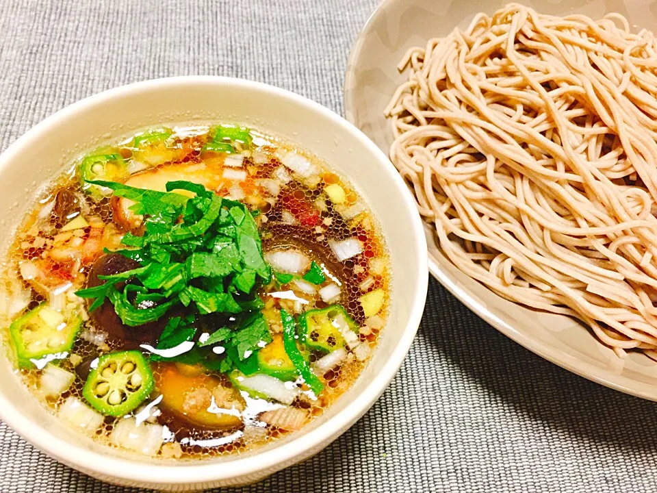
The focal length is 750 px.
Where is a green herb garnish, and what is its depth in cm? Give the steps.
Pixel: (191, 270)
Edges: (118, 183), (248, 358)
Size in pixels = sqrt((248 - 118)^2 + (358 - 183)^2) = 218 px
Real size: about 7.1 cm
Distance from the camera = focal length * real size / size in pixels = 750 * 7.1 / 218 = 24.4 cm
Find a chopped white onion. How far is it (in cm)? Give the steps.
Pixel: (269, 387)
Edges: (237, 378), (297, 395)
Size in pixels = sqrt((297 - 237)^2 + (395 - 378)^2) = 62 px
Real size: about 2.1 cm
Distance from the camera = focal length * real size / size in pixels = 750 * 2.1 / 62 = 25.4 cm
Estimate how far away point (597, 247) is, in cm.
32.8
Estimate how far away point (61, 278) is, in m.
0.258
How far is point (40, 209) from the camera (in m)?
0.265
